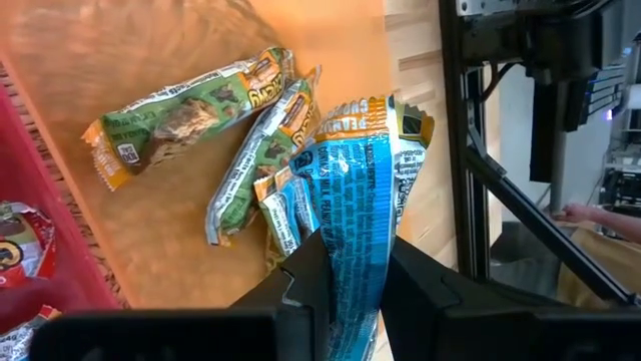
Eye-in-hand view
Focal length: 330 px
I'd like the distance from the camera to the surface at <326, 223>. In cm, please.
7.7 cm
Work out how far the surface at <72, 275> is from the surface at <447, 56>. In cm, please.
41.4 cm
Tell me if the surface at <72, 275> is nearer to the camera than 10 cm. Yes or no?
no
